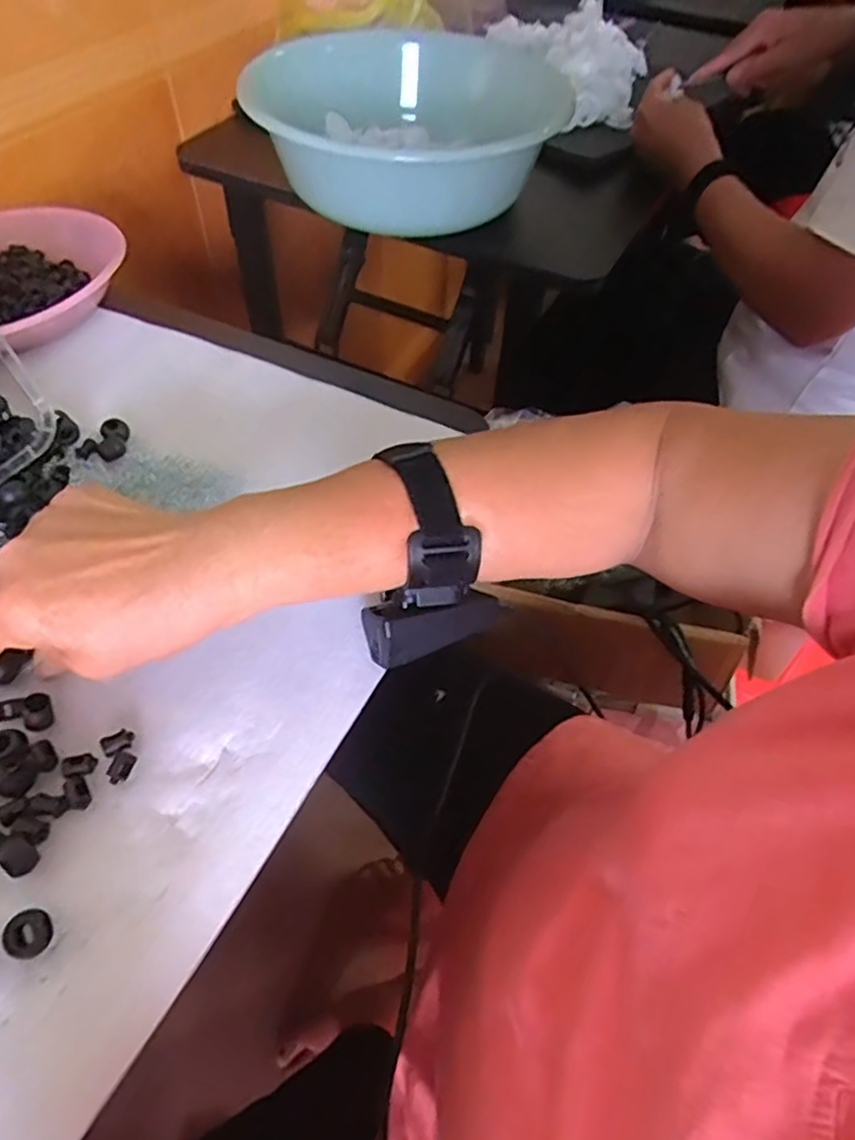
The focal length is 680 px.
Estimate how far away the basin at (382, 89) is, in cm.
65.2
